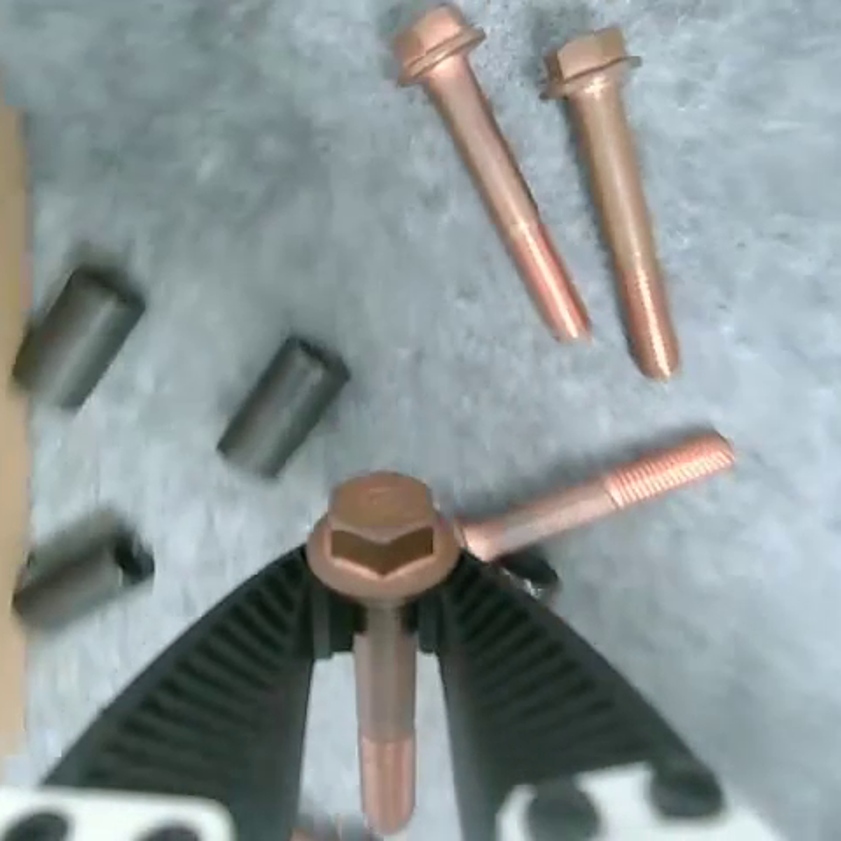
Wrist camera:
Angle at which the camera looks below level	71°
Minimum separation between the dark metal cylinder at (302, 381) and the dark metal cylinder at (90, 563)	41 mm
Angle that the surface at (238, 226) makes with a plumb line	90°
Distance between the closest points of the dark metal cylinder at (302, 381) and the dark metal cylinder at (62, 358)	31 mm
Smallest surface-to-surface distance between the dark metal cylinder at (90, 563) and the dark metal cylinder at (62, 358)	36 mm
